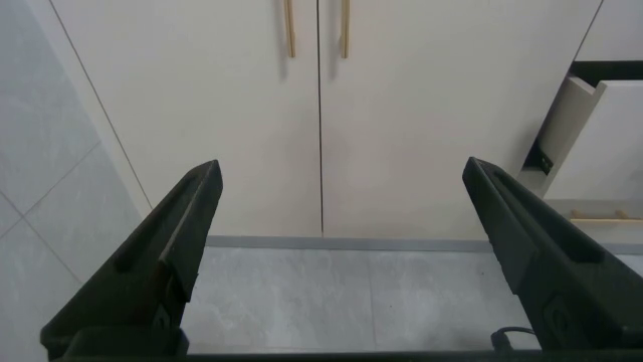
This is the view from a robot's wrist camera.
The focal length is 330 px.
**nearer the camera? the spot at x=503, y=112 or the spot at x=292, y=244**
spot at x=503, y=112

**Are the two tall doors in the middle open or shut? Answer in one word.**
Shut

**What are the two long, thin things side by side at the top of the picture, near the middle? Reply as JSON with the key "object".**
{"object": "handles"}

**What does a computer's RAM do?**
Holds data temporarily while in use

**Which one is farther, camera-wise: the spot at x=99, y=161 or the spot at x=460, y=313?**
spot at x=460, y=313

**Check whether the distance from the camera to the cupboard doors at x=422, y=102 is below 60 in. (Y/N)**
Y

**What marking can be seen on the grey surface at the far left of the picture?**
thin lines between tiles

